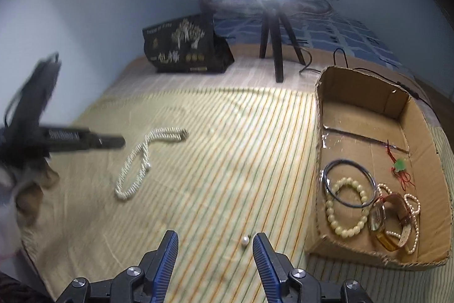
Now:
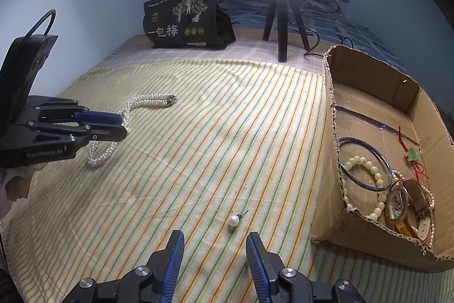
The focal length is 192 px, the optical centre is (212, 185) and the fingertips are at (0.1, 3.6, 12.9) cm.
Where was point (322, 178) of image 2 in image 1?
[312, 201]
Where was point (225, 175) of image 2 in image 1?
[237, 204]
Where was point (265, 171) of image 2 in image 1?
[268, 198]
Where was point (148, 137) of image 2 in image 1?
[169, 172]
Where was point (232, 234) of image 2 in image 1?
[245, 251]
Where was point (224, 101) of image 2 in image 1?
[230, 134]
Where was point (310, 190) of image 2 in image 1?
[303, 212]
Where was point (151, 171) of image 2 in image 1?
[177, 203]
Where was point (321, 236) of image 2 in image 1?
[309, 250]
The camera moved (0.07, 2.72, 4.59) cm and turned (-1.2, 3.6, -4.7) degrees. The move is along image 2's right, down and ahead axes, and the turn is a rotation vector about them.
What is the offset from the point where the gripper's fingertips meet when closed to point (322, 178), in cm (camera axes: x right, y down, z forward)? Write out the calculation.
In image 1: (312, 201)
Lens distortion: large, but it mostly cancels out here
With the camera's turn undone = (312, 201) rotated by (1.2, -3.6, 4.7) degrees = (296, 204)
Parallax in x = 296 - 322 = -26 px
Pixels from centre = 296 - 212 = 84 px
Depth = (focal length * move right - pixels from centre * move ahead) / parallax = (192 * 0.07 - 84 * 4.59) / (-26) = (13.44 - 385.56) / (-26) = -372.12 / (-26) = 14.3 cm
Right of the camera ≈ 9.2 cm
Down from the camera ≈ -0.6 cm
Offset = (right, down, depth) - fingertips = (9.2, -0.6, 14.3) - (0.1, 3.6, 12.9) = (9.1, -4.2, 1.4) cm
Is that point where the fingertips would close? no
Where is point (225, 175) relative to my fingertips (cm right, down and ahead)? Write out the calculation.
In image 1: (237, 204)
Lens distortion: small
With the camera's turn undone = (237, 204) rotated by (1.2, -3.6, 4.7) degrees = (223, 201)
Parallax in y = 201 - 175 = 26 px
Pixels from centre = 201 - 185 = 16 px
Depth = (focal length * move down - pixels from centre * move ahead) / parallax = (192 * 2.72 - 16 * 4.59) / 26 = (522.24 - 73.44) / 26 = 448.8 / 26 = 17.3 cm
Right of the camera = (x - centre x) * depth / focal length = (225 - 212) * 17.3 / 192 = 1.2 cm
Down from the camera = (y - centre y) * depth / focal length = (175 - 185) * 17.3 / 192 = -0.9 cm
Offset = (right, down, depth) - fingertips = (1.2, -0.9, 17.3) - (0.1, 3.6, 12.9) = (1.1, -4.5, 4.4) cm
Is that point where the fingertips would close? no
